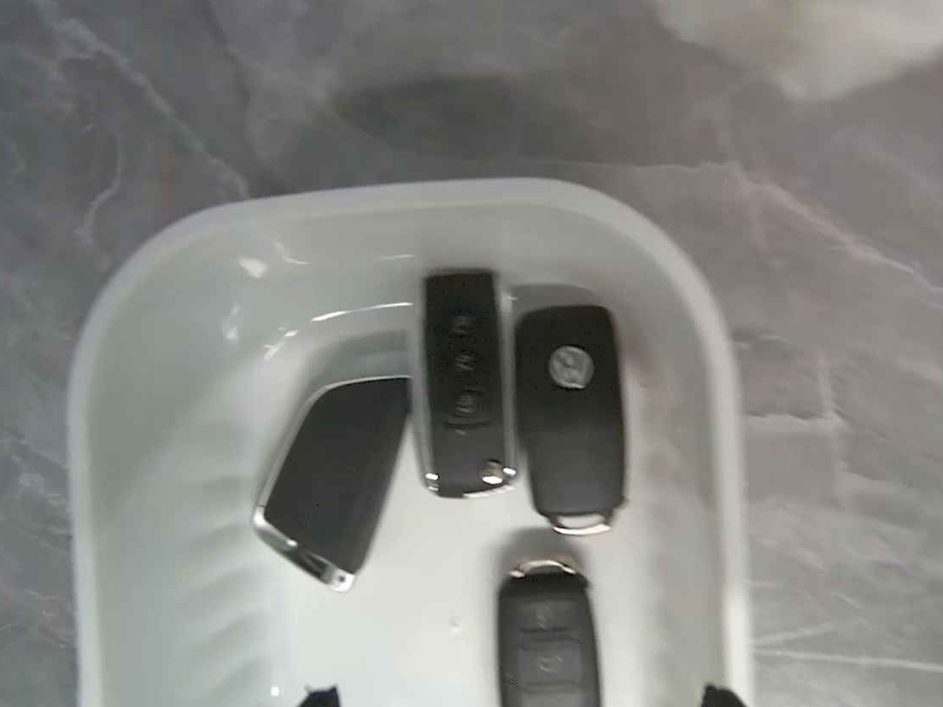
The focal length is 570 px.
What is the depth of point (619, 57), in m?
0.197
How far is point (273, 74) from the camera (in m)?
0.205
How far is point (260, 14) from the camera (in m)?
0.205
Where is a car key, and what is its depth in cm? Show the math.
Position in the image: (549, 645)
Endpoints: (500, 676), (597, 669)
Apparent span = √((597 − 500)² + (676 − 669)²) = 97 px
True span ≈ 3.1 cm
Depth = focal length × true span / apparent span = 570 × 3.1 / 97 = 18.2 cm
